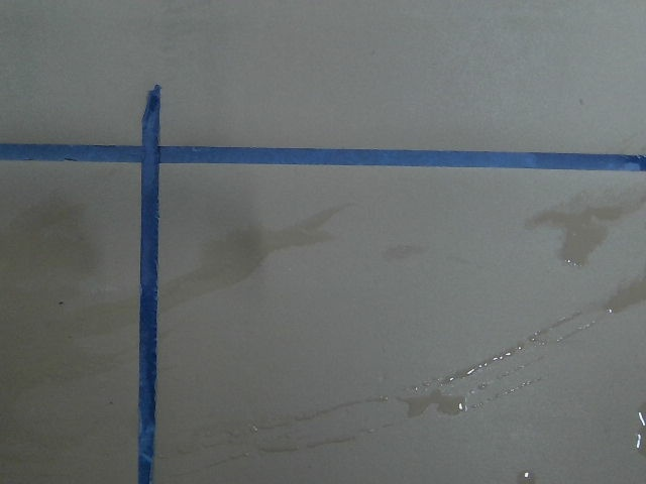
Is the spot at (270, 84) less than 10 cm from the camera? no
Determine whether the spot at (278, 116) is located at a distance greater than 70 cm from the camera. no
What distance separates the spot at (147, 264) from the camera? 28.4 cm
